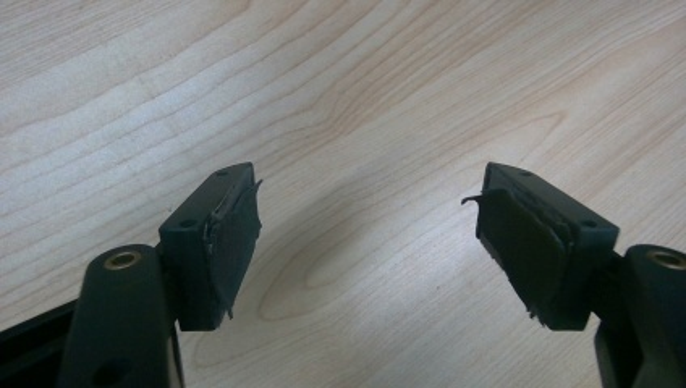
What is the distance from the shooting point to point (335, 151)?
15.6cm

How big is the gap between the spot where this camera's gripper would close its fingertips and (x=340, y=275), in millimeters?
46

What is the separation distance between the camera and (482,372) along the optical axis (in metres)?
0.154

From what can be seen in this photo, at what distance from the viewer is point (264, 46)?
156mm

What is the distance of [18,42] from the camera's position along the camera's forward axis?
0.140 metres

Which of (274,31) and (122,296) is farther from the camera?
(274,31)

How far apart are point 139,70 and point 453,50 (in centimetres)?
14.3

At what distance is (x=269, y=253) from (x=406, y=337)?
0.069m

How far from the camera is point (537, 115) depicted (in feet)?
0.574

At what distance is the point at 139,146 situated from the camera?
14.2 centimetres

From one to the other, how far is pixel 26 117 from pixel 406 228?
0.526 feet

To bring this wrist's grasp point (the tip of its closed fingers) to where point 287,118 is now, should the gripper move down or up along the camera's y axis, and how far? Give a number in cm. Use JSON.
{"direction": "up", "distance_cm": 4.1}

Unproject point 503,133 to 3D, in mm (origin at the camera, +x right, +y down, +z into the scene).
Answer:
(78, -30, 171)

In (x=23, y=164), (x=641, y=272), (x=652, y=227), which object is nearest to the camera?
(x=641, y=272)

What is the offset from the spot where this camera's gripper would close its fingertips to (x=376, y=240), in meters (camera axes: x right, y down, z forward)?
(0.005, 0.013, 0.040)

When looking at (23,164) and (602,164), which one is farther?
(602,164)

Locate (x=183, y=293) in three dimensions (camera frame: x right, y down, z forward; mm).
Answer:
(-34, 21, 75)

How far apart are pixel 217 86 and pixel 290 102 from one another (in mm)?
32

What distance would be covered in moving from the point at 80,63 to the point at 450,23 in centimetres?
16.7

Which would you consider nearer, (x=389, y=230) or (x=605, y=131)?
(x=389, y=230)

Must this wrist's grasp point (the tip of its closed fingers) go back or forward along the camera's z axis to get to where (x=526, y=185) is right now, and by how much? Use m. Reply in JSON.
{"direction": "back", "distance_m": 0.026}

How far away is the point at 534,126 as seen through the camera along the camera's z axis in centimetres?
17.4

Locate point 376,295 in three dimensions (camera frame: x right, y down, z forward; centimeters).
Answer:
(1.4, 4.3, 15.1)

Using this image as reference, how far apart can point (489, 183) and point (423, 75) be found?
0.085m

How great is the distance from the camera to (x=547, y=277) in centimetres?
7.6

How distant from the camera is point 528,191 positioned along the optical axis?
8.5cm

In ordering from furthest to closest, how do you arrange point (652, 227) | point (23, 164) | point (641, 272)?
point (652, 227) → point (23, 164) → point (641, 272)
